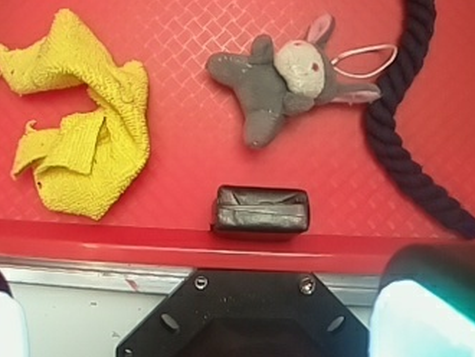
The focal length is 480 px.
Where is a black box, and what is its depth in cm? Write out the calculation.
Position in the image: (259, 212)
Endpoints: (215, 208), (309, 212)
Apparent size = sqrt((309 - 215)^2 + (212 - 208)^2) = 94 px
Physical size ≈ 4.8 cm
Depth = focal length * physical size / apparent size = 480 * 4.8 / 94 = 24.5 cm
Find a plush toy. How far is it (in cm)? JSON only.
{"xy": [281, 77], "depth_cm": 25.8}
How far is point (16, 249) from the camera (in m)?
0.272
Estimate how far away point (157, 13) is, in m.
0.294
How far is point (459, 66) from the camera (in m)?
0.285
